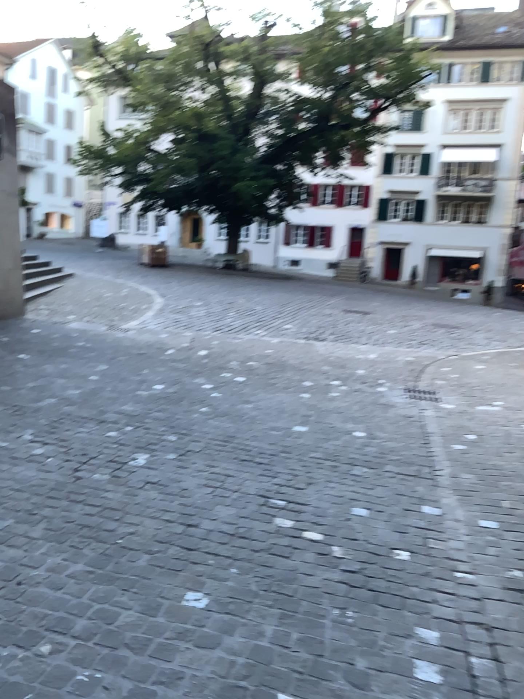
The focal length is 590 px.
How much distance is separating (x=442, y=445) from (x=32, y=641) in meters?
3.39

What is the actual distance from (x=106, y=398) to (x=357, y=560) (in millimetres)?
2786

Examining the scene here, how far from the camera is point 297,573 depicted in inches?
101

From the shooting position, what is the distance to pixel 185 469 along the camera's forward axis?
11.8 ft

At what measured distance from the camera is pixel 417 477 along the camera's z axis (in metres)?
3.85

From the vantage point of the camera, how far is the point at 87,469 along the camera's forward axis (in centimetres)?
345

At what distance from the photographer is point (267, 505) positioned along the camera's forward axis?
321 cm

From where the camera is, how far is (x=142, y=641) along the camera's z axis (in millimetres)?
2020

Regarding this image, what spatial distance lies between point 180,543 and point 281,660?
0.86 metres

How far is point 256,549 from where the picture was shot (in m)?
2.72

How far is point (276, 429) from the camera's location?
451 cm

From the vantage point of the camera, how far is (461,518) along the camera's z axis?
3287mm

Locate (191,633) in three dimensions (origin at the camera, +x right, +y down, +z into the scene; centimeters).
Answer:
(-25, 104, 209)

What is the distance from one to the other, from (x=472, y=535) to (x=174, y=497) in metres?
1.60

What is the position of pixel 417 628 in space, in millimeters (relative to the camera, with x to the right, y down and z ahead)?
(605, 1104, 2266)

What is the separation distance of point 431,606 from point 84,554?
58.2 inches

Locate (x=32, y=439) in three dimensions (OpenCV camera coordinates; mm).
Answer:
(-1509, 646, 3879)
